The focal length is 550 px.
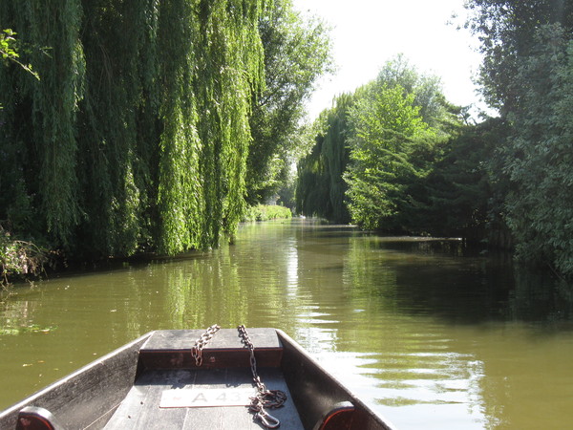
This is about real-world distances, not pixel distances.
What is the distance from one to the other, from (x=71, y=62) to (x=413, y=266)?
8.65 metres

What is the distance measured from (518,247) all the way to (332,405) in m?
10.9

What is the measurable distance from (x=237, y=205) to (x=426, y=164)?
10.9m

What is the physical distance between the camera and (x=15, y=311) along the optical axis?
24.7ft

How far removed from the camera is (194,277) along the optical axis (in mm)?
11281

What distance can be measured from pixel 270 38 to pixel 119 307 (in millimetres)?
17131

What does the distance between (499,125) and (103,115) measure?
32.1ft

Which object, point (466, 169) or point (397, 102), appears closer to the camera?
point (466, 169)

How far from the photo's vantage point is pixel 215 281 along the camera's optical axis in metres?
10.6

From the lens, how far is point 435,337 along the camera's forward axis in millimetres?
6031

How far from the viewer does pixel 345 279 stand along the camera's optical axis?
10.9m

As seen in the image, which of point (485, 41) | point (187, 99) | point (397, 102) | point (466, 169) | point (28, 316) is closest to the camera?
point (28, 316)

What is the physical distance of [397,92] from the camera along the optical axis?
34.1 metres

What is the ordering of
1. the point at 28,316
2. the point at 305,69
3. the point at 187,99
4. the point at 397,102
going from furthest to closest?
the point at 397,102
the point at 305,69
the point at 187,99
the point at 28,316

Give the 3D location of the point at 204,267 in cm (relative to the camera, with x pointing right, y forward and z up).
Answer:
(-197, 1333, -125)

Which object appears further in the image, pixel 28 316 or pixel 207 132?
pixel 207 132

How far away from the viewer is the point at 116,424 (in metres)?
2.99

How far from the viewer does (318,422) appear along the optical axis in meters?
2.43

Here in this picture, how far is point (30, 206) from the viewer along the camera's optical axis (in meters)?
10.1

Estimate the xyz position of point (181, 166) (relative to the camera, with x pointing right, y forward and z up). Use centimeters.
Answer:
(-221, 1166, 102)

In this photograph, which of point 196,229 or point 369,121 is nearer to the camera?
point 196,229

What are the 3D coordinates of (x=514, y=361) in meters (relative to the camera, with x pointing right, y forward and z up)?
(2.10, 5.09, -1.35)

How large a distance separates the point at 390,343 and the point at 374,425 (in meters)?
3.76
